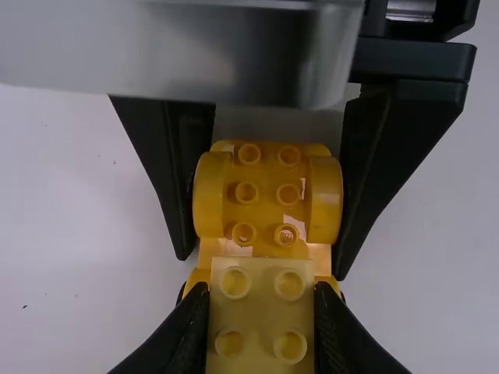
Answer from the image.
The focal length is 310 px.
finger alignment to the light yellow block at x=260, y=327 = right 0.1 cm, down 0.4 cm
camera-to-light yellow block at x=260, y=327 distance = 9.1 cm
